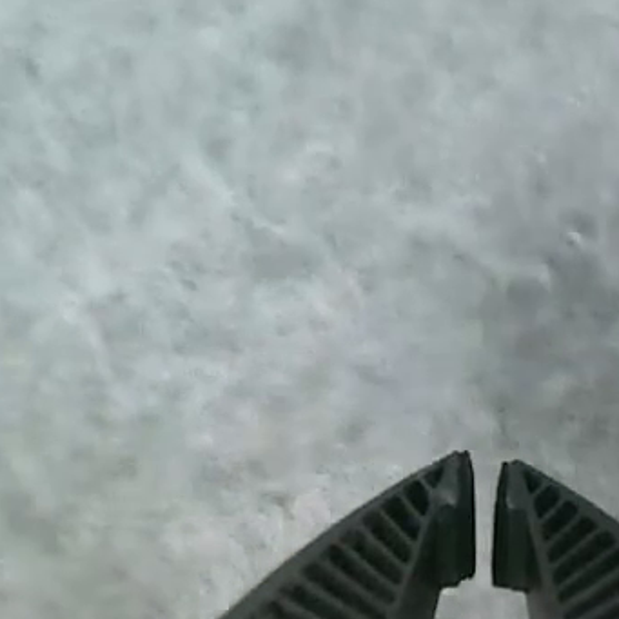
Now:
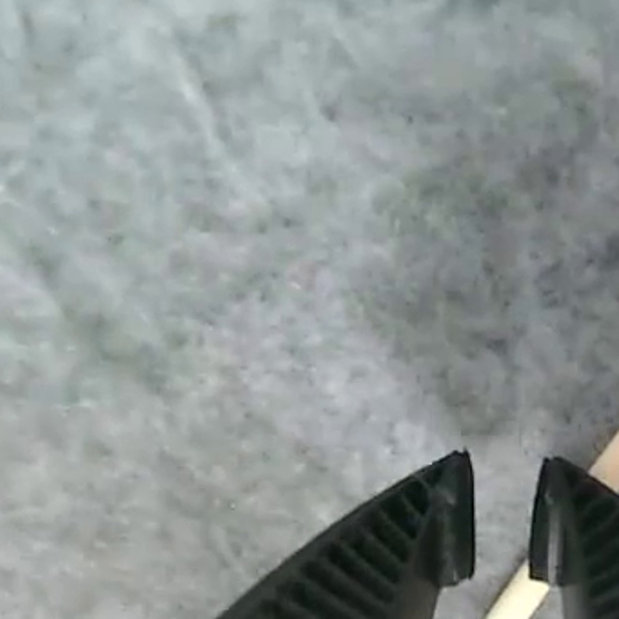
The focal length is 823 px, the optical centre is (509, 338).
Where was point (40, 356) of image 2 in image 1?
out of view
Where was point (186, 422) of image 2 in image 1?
[64, 575]
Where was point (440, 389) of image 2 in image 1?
[240, 538]
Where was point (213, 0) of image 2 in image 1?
[114, 282]
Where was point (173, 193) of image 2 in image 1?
[76, 405]
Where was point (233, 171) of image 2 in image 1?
[115, 388]
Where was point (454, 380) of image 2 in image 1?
[250, 531]
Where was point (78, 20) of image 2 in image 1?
[33, 298]
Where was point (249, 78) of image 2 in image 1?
[131, 328]
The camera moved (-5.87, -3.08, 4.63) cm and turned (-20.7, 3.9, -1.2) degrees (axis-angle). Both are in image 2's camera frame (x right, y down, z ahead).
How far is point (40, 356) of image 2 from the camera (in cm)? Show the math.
Same point in image 1: out of view, so can't triangulate
Depth by eye ≈ 14.0 cm
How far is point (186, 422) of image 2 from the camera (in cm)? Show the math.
Same point in image 1: (64, 575)
Lens distortion: small
Corrected for the turn = (64, 575) rotated by (20.7, -3.9, 1.2) degrees = (4, 264)
Disparity in x = 4 − 186 = -182 px
Pixels from centre = 4 − 509 = -505 px
Depth = (focal length × move right − pixels from centre × move ahead) ÷ disparity = (823 × (-5.87) − (-505) × 4.63) ÷ (-182) = (-4831.01 − (-2338.15)) ÷ (-182) = -2492.86 ÷ (-182) = 13.7 cm
